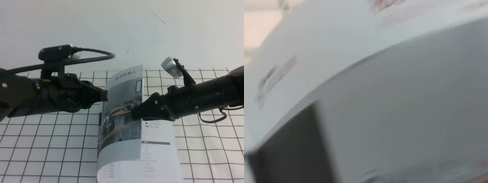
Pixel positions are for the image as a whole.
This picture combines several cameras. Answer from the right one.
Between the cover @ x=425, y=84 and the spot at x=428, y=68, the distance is 1.0 cm.
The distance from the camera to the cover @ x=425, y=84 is 25.2 cm.
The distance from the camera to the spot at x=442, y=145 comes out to 25.1 cm.
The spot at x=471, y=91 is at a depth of 25.1 cm.
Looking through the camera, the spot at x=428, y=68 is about 25.2 cm away.
